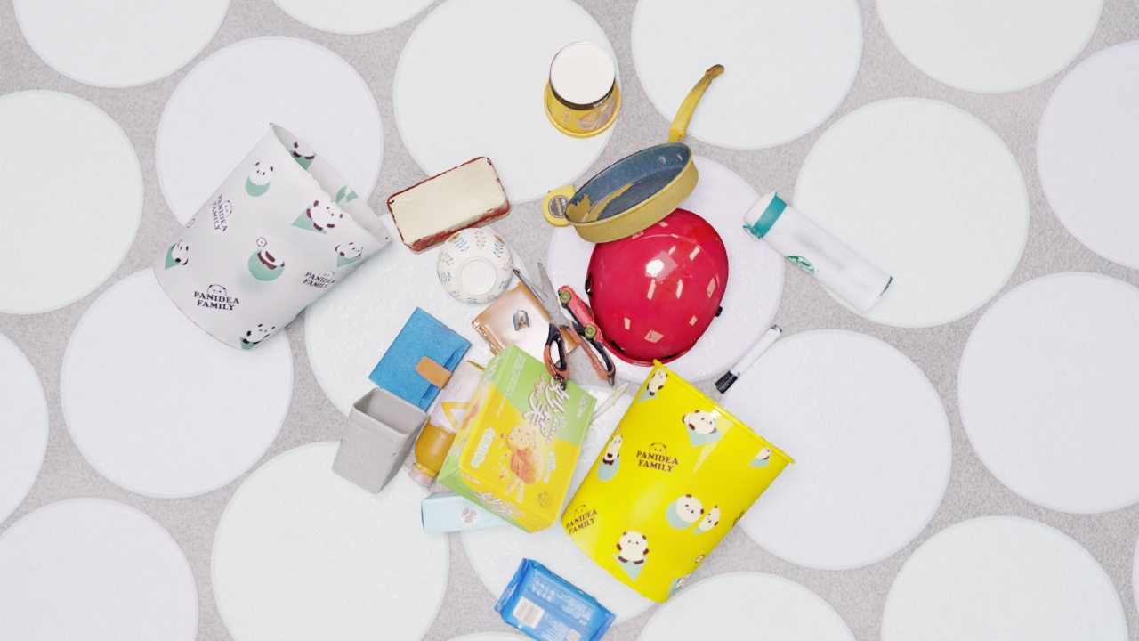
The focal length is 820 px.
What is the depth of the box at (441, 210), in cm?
120.9
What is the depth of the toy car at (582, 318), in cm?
117.5
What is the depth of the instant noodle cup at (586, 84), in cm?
120.2
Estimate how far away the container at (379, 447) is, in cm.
116.7
